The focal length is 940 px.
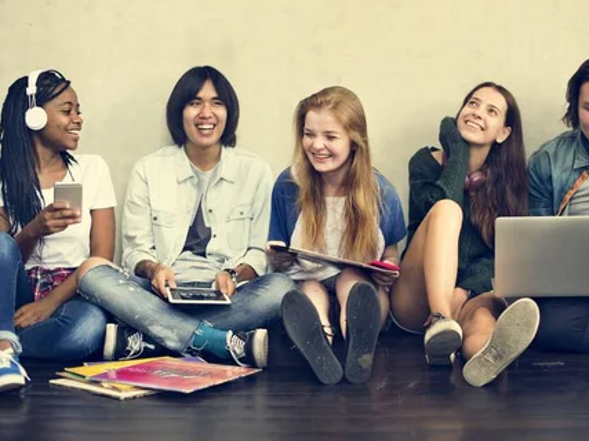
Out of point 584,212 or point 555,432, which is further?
point 584,212

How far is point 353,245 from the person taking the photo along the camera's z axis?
3.50 meters

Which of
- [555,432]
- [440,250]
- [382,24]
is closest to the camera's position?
[555,432]

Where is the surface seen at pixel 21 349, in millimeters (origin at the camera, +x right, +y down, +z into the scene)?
(-893, 422, 3119)

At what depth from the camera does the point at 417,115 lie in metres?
4.23

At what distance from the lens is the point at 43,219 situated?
10.9 feet

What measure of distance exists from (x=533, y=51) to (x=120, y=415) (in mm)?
2534

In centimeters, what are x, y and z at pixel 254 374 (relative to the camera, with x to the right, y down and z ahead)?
(-13, 52, 318)

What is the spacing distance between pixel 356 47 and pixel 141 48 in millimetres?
966

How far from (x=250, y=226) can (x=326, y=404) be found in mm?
1206

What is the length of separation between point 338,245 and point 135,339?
0.82 metres

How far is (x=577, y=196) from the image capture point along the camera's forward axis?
3654 millimetres

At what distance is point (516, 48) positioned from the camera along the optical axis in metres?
4.19

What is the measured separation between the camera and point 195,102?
149 inches

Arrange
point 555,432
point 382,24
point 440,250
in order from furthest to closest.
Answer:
1. point 382,24
2. point 440,250
3. point 555,432

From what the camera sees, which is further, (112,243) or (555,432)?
(112,243)

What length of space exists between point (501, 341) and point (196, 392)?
0.97m

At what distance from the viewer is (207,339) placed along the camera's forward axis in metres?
3.33

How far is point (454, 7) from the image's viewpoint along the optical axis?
4187 mm

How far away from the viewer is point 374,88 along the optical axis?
4.23 m

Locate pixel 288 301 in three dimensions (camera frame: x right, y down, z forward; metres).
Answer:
(-0.02, 0.25, 2.96)

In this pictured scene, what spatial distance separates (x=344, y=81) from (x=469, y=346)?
1.51 meters
